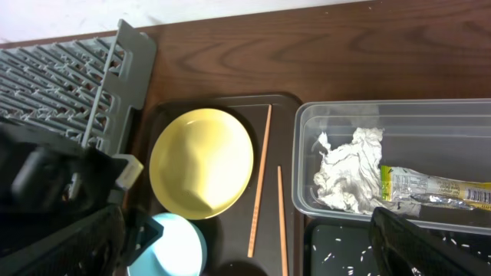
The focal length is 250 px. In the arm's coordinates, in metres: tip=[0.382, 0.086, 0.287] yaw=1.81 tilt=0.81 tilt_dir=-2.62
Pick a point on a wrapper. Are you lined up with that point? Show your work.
Wrapper: at (430, 186)
Spot straight below the gripper: (300, 226)
Error right in the image: about 0.163 m
Error up in the image: about 0.047 m
Image right, in the arm's axes = (cos(yaw), sin(yaw)) = (cos(1.81), sin(1.81)) = (-0.237, 0.972)
Image up, in the arm's axes = (-sin(yaw), cos(yaw)) = (-0.972, -0.237)
Move = error right * image right + error up * image up = 0.163 * (-0.237, 0.972) + 0.047 * (-0.972, -0.237) = (-0.084, 0.147) m
New position = tip + move = (0.382, 0.086) + (-0.084, 0.147) = (0.298, 0.233) m
Length of the move = sqrt((-0.084)^2 + 0.147^2) = 0.169 m
Lined up (within 0.02 m)? 0.169 >= 0.02, so no
